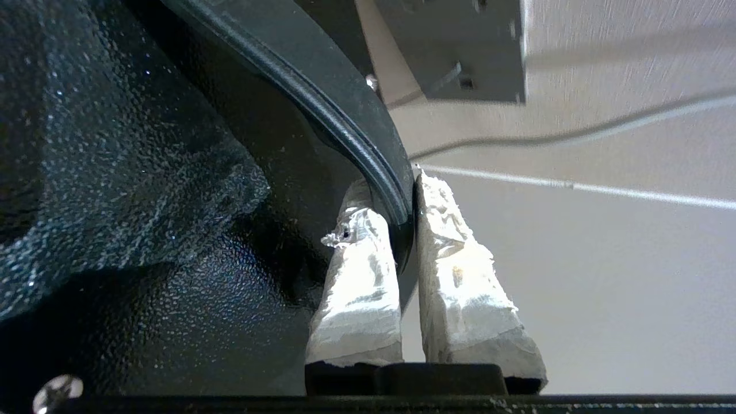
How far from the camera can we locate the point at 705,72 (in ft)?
0.74

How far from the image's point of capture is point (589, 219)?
1.442 ft

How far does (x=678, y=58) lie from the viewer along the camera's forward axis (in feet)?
0.72

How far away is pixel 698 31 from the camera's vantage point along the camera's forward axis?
201mm

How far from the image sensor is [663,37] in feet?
0.69

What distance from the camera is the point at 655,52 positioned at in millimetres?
221

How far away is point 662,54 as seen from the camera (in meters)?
0.22

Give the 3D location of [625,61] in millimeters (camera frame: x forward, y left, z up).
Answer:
(235, -163, 94)

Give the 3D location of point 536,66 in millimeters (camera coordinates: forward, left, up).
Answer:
(257, -115, 99)

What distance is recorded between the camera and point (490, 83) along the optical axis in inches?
11.11

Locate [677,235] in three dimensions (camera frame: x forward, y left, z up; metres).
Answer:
(0.395, -0.330, -0.029)

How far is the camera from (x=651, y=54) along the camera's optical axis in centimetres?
22.3
